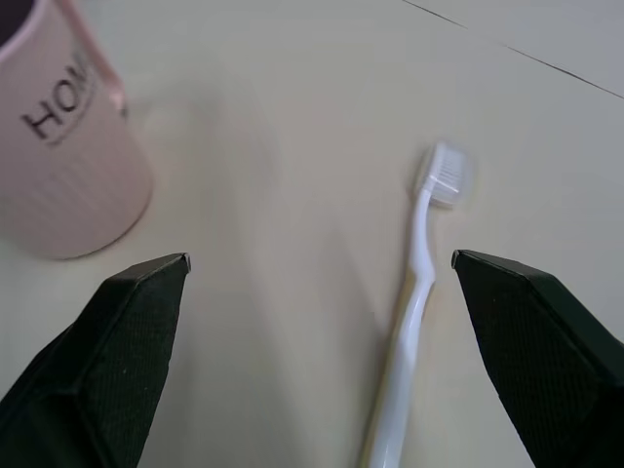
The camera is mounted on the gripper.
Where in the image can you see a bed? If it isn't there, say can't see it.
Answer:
can't see it
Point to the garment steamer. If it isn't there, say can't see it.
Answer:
can't see it
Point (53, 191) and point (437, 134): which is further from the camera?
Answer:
Point (437, 134).
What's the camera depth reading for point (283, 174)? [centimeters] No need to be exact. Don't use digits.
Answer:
Twenty centimetres.
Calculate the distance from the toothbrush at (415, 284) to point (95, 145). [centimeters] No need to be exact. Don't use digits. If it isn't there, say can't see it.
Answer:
Fourteen centimetres.
